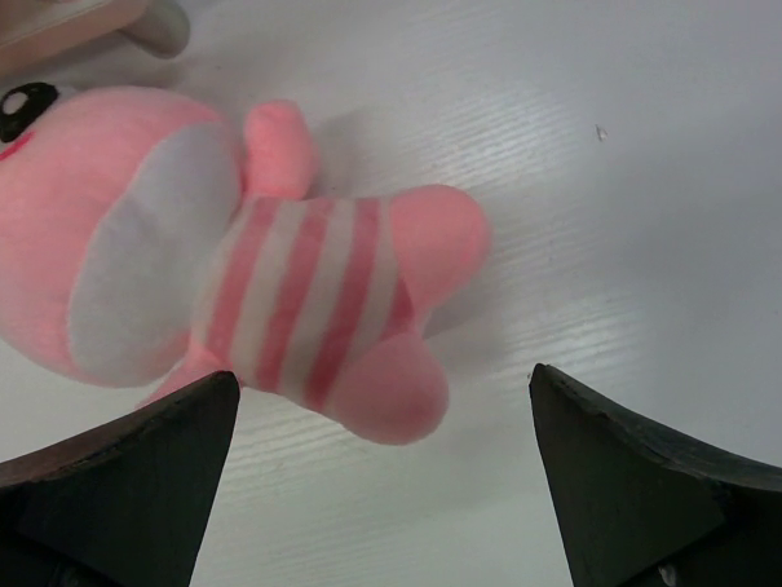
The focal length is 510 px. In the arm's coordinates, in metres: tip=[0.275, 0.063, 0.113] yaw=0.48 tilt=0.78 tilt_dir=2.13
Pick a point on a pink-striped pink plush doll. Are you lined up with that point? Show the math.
Pink-striped pink plush doll: pixel (158, 246)
Where the gripper would land if lowered straight down: (389, 365)
Error right in the image ~ -0.070 m
Error up in the image ~ 0.039 m
Image right, in the arm's axes = (cos(yaw), sin(yaw)) = (cos(0.48), sin(0.48)) = (0.887, 0.462)
Image up, in the arm's axes = (-sin(yaw), cos(yaw)) = (-0.462, 0.887)
Move = error right * image right + error up * image up = -0.070 * (0.887, 0.462) + 0.039 * (-0.462, 0.887) = (-0.080, 0.002) m
New position = tip + move = (0.275, 0.063) + (-0.080, 0.002) = (0.195, 0.065) m
Distance to move = sqrt((-0.080)**2 + 0.002**2) = 0.080 m
Lined up (within 0.02 m)? 0.080 >= 0.02, so no
